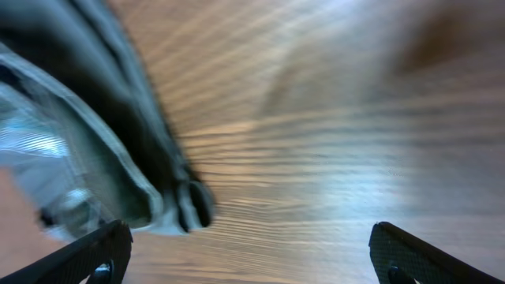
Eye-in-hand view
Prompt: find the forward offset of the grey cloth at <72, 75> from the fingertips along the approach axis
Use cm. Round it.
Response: 13 centimetres

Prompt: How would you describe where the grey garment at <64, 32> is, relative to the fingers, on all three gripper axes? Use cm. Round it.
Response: Left 14 centimetres; up 7 centimetres; forward 14 centimetres

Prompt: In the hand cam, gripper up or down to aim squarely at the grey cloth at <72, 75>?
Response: Up

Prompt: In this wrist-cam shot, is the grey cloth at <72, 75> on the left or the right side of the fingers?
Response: Left

